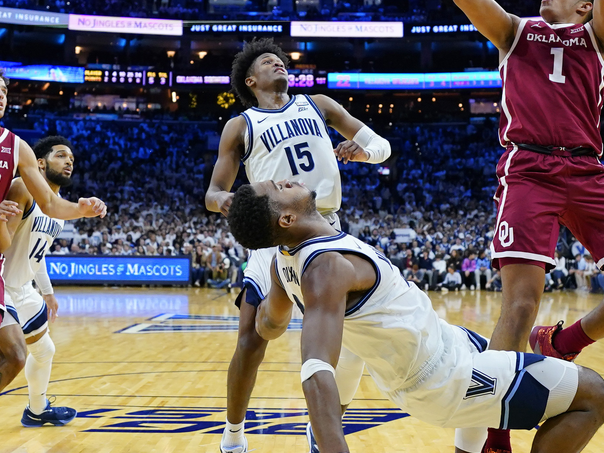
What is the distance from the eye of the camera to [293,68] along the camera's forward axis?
3725cm

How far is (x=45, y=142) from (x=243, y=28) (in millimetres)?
31529

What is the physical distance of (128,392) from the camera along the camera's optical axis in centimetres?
782

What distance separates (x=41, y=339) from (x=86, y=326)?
765cm

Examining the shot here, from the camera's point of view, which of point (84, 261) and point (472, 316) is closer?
point (472, 316)

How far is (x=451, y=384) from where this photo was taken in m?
2.99

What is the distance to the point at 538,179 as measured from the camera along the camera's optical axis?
12.9 ft

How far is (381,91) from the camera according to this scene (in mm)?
38032

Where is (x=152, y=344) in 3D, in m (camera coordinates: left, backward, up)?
(1.86, -11.56, -1.48)

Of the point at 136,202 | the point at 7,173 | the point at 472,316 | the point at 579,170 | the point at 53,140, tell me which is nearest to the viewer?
the point at 579,170

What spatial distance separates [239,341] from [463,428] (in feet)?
4.35

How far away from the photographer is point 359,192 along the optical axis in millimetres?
35594

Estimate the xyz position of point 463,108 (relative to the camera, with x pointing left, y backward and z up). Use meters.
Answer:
(-7.29, -38.58, 5.34)

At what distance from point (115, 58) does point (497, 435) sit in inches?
1496

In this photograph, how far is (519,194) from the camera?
12.9ft

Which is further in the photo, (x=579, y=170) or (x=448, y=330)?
(x=579, y=170)

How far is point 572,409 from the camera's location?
3.02 m

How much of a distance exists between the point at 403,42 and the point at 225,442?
3492 centimetres

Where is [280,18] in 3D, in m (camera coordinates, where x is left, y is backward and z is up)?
(0.88, -36.98, 8.83)

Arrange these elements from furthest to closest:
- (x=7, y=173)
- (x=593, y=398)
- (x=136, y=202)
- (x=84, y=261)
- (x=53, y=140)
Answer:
(x=136, y=202)
(x=84, y=261)
(x=53, y=140)
(x=7, y=173)
(x=593, y=398)

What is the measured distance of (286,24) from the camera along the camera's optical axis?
3662 centimetres

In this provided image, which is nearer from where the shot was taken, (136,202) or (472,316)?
(472,316)

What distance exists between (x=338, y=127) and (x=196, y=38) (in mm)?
35235
